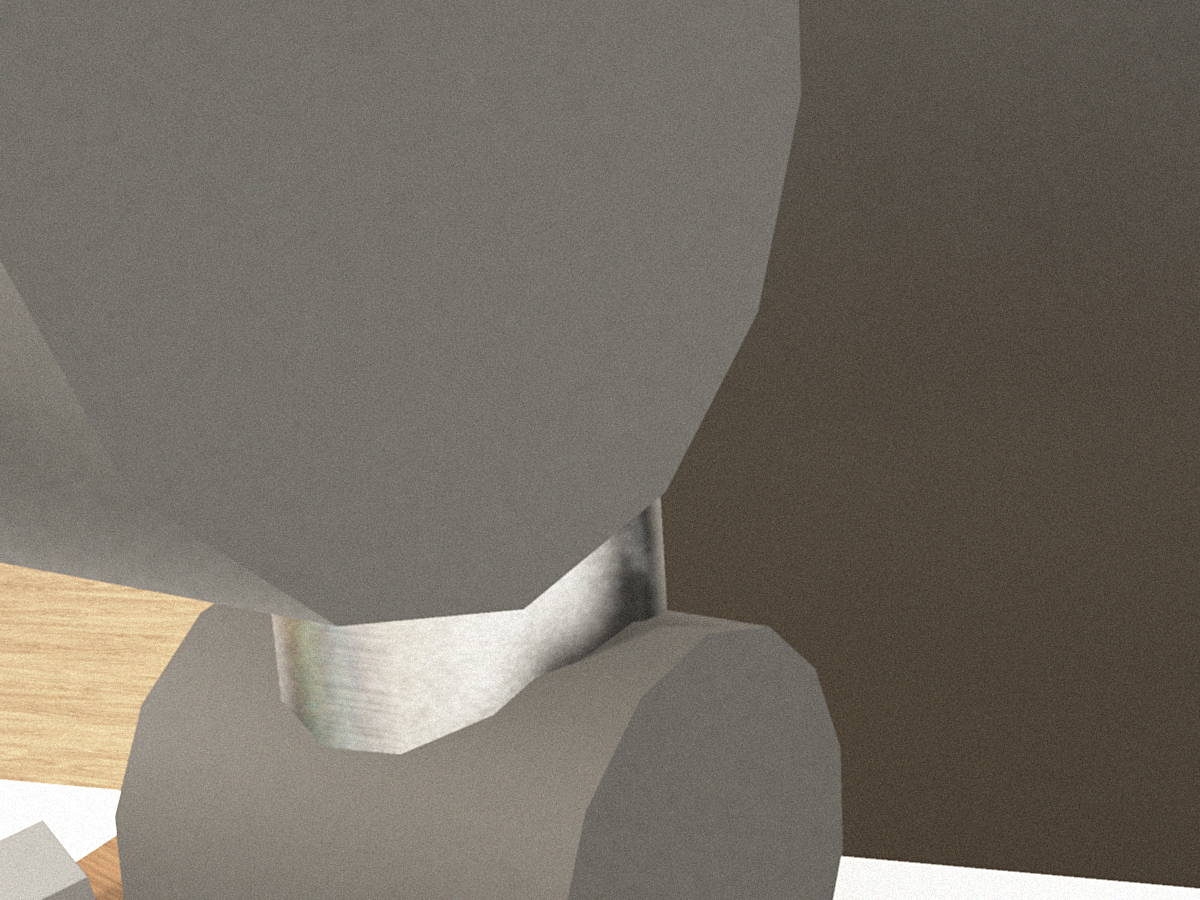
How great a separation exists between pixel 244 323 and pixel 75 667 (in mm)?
2120

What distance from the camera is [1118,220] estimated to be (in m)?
0.807

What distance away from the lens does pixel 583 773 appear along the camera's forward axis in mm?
340

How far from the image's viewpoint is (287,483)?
0.141 m

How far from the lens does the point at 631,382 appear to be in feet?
0.585

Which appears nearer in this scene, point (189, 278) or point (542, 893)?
point (189, 278)

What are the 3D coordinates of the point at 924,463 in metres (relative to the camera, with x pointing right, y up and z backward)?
(0.157, -0.007, -0.894)

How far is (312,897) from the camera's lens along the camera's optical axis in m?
0.366

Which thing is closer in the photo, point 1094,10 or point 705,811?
point 705,811

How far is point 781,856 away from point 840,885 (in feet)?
0.597

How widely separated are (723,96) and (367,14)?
5.3 cm

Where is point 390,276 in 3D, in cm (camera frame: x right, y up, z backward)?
(-1.7, 1.4, -14.9)

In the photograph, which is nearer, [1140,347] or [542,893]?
[542,893]

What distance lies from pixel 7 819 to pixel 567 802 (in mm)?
425

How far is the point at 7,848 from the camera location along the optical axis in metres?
0.594

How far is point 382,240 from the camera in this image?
0.148 metres

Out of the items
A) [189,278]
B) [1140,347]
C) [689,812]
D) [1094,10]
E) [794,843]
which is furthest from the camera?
[1140,347]

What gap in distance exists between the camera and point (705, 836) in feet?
1.214

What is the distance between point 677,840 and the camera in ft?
1.186

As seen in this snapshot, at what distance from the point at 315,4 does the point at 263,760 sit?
26.3cm

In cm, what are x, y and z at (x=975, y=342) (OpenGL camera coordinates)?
(17.4, 5.0, -85.7)

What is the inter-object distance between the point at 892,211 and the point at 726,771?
51.1 centimetres

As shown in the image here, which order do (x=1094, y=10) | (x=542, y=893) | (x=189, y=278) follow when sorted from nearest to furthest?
1. (x=189, y=278)
2. (x=542, y=893)
3. (x=1094, y=10)
